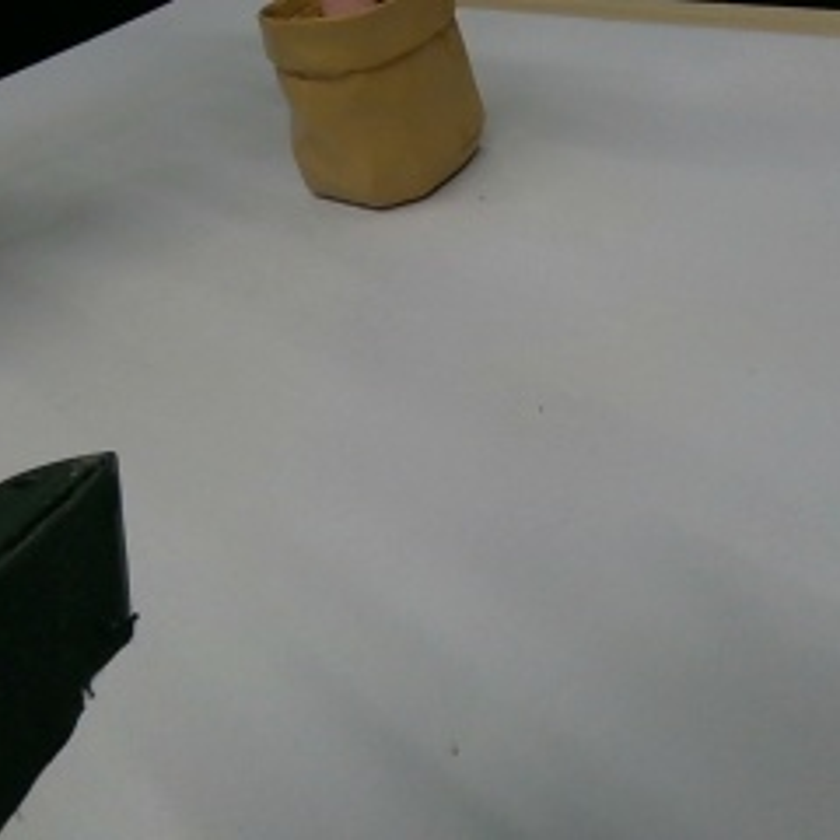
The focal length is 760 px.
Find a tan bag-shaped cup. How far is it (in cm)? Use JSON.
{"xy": [372, 68], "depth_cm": 27.6}
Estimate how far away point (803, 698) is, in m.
0.15
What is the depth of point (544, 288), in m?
0.26
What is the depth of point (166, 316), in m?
0.29
